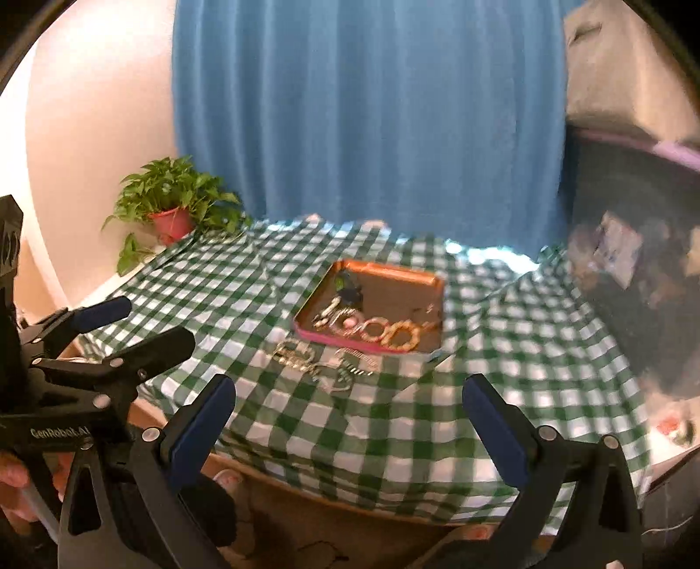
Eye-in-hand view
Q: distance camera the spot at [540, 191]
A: 514 mm
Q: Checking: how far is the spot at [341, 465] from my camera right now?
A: 264 mm
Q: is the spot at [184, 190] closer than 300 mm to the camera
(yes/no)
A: no
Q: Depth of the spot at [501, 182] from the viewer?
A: 551 mm
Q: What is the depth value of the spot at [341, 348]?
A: 419 mm
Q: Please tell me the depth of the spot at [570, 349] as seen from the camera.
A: 381 mm
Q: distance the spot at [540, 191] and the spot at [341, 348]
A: 613 mm
